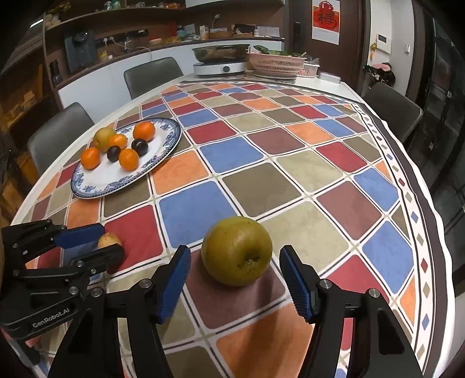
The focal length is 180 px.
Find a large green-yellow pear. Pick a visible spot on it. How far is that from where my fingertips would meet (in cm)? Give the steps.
Where the fingertips would meet: at (236, 249), depth ≈ 12.9 cm
Large green-yellow pear: at (237, 250), depth ≈ 10.4 cm
Forward = object depth − fingertip depth = 10.4 − 12.9 = -2.5 cm
Right of the fingertips ≈ 0.0 cm
Down from the fingertips ≈ -0.6 cm
Straight-line distance = √(forward² + right² + down²) = √((-2.5)² + 0.0² + (-0.6)²) = 2.6 cm
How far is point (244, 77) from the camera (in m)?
0.604
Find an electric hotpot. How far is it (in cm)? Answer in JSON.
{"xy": [222, 59], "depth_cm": 57.6}
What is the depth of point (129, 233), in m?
0.160
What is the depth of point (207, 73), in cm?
60.8
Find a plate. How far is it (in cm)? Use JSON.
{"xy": [96, 186], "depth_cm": 20.0}
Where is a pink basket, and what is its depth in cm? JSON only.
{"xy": [276, 65], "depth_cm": 50.9}
